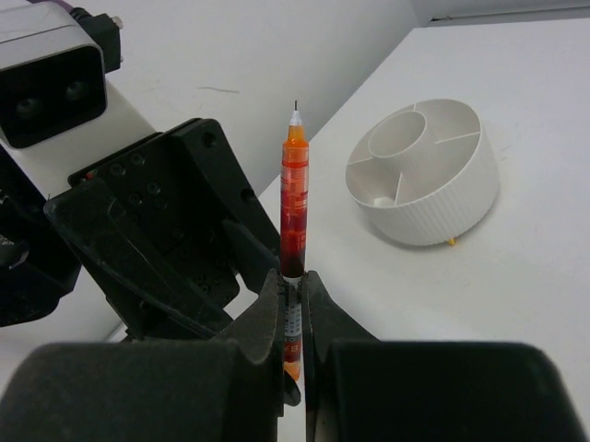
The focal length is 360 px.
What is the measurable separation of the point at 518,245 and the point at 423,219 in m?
0.094

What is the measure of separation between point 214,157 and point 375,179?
11.25 inches

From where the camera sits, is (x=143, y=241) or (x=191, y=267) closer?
(x=143, y=241)

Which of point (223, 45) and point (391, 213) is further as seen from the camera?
point (223, 45)

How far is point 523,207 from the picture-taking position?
1.188 feet

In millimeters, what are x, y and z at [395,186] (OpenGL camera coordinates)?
(103, 39, -386)

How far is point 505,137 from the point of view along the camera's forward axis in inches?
16.70

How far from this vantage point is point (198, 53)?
2.034ft

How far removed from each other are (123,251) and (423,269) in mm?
322

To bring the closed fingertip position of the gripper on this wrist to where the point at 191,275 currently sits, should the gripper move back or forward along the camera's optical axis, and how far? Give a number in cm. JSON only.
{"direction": "forward", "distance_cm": 3.9}

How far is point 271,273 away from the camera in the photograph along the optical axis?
5.55 inches

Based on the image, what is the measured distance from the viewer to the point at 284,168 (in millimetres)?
126

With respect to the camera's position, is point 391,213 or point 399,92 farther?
point 399,92

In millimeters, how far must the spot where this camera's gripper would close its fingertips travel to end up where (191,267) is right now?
66

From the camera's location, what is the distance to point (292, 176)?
0.125 m

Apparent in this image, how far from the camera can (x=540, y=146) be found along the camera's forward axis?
38.9cm

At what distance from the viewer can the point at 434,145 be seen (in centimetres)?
35.0

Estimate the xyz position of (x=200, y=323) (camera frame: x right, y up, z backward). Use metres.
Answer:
(-0.040, -0.040, -0.145)

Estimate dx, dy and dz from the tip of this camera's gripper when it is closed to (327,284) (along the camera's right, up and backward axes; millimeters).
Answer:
(37, -53, -307)

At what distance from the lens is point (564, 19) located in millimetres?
484

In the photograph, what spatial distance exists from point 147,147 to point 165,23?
52.8cm

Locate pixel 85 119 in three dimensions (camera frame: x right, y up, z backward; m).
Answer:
(-0.091, 0.044, -0.153)

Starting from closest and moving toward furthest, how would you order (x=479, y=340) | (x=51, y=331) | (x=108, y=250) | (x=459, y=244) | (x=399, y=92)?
(x=108, y=250), (x=479, y=340), (x=459, y=244), (x=399, y=92), (x=51, y=331)

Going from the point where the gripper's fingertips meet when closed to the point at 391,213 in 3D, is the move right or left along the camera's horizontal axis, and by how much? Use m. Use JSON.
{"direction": "right", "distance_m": 0.091}

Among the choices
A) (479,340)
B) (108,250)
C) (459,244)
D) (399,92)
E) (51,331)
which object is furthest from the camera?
(51,331)

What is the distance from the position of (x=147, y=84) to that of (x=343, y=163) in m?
0.354

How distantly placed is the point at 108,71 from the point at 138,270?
8.6 cm
